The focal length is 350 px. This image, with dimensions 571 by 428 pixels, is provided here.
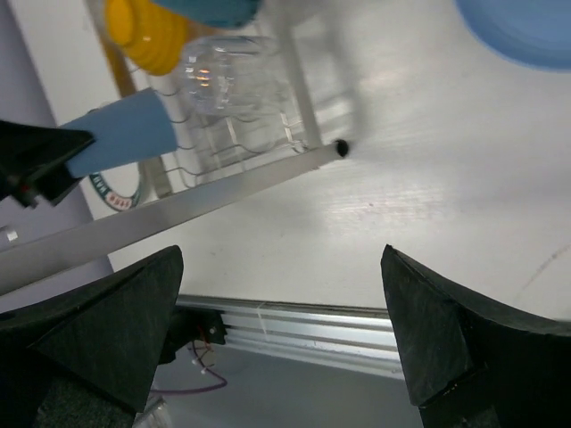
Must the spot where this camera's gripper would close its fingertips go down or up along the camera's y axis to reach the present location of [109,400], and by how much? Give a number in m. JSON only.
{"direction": "down", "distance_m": 0.032}

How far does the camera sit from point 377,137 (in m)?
0.38

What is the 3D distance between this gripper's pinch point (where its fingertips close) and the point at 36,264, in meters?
0.12

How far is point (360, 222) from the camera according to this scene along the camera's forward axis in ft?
1.40

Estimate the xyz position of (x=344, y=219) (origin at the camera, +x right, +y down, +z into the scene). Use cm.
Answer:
(6.5, 1.0, 44.0)

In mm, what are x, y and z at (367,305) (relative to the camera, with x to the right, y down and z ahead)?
(98, 123, 461)

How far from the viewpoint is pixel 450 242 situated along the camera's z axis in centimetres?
37.5

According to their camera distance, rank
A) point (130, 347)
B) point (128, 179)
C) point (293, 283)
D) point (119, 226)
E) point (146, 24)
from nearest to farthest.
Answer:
point (130, 347) < point (119, 226) < point (146, 24) < point (293, 283) < point (128, 179)

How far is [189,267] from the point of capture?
66.1cm

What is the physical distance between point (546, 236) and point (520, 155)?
80mm

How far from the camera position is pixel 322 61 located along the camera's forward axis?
1.284ft

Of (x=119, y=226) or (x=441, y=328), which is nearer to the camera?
(x=441, y=328)

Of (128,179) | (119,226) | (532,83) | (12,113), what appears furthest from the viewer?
(12,113)

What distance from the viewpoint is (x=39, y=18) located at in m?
0.69

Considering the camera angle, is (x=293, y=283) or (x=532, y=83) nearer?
(x=532, y=83)

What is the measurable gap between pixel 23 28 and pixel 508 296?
3.275 ft

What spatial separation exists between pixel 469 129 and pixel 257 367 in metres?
0.53

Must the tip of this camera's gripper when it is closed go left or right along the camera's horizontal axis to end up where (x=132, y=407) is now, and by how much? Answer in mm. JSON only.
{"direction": "left", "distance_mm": 43}

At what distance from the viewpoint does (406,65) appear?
1.131ft

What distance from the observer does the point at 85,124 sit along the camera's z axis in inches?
15.59

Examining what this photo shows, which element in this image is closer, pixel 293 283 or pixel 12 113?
pixel 293 283

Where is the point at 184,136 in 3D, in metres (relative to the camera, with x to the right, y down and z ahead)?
(-0.172, -0.120, 0.556)

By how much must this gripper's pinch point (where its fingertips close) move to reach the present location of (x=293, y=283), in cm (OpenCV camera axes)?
(0.6, 8.9, 37.5)

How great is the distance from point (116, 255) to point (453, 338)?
869 mm

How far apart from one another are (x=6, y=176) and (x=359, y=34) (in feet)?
1.26

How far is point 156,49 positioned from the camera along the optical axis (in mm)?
423

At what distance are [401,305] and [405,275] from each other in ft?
0.04
